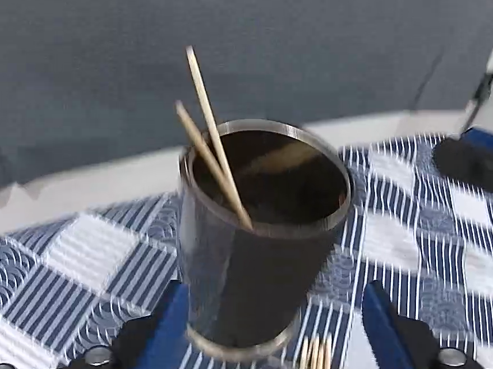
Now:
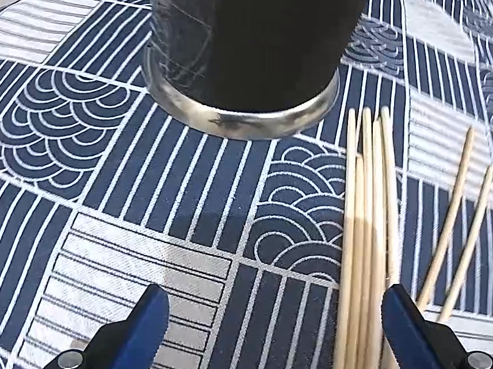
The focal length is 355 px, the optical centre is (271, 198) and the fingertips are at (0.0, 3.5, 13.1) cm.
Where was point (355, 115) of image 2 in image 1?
[308, 341]
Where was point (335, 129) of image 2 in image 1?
[294, 353]
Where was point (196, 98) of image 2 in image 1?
[209, 338]
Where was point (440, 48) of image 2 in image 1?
[388, 264]
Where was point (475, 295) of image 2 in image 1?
out of view
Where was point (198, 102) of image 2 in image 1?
[210, 340]
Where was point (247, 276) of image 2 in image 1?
out of view
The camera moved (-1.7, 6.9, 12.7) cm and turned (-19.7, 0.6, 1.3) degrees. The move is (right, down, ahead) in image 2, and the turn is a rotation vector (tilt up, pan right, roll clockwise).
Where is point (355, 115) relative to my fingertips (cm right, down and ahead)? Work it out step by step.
Match in image 1: (308, 341)
Lens distortion: too large to triangulate
Depth by eye ~ 20.1 cm
Right of the camera ~ 4.9 cm
Down from the camera ~ -4.9 cm
From the fingertips = (right, down, depth) - fingertips = (4.9, -4.9, 20.1) - (0.0, 3.5, 13.1) = (4.9, -8.4, 7.0) cm
Between the fingers? no
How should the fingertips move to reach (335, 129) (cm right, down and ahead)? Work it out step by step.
Match in image 1: (294, 353)
Lens distortion: too large to triangulate
Depth by eye ~ 19.2 cm
Right of the camera = (x - centre x) * depth / focal length = (335 - 271) * 19.2 / 355 = 3.5 cm
Down from the camera = (y - centre y) * depth / focal length = (129 - 198) * 19.2 / 355 = -3.7 cm
From the fingertips = (right, down, depth) - fingertips = (3.5, -3.7, 19.2) - (0.0, 3.5, 13.1) = (3.5, -7.2, 6.1) cm
Between the fingers? no
